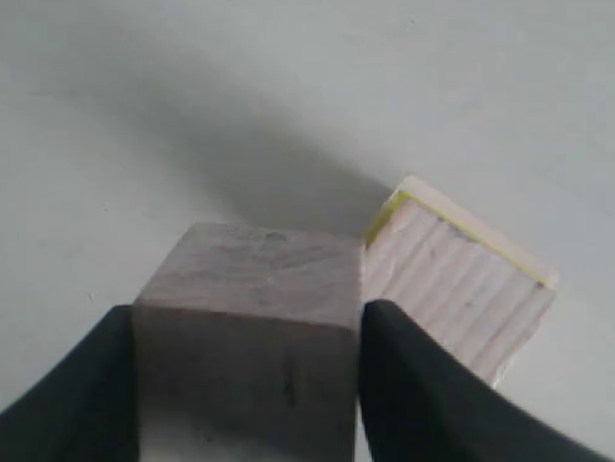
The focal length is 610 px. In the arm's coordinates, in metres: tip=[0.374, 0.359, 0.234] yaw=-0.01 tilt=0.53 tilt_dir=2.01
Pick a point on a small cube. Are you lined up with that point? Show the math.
Small cube: pixel (247, 365)
Spot straight below the gripper: (253, 351)
Offset right in the image ≈ 0.004 m
Offset up in the image ≈ 0.001 m
Image right, in the arm's axes = (cos(yaw), sin(yaw)) = (cos(-0.01), sin(-0.01)) = (1.000, -0.010)
Image up, in the arm's axes = (-sin(yaw), cos(yaw)) = (0.010, 1.000)
Move = offset right × image right + offset up × image up = 0.004 × (1.000, -0.010) + 0.001 × (0.010, 1.000) = (0.004, 0.001) m
Target = tip + move = (0.374, 0.359) + (0.004, 0.001) = (0.378, 0.360) m
Distance to move = √(0.004² + 0.001²) = 0.004 m
Lined up (within 0.02 m)? 0.004 < 0.02, so yes
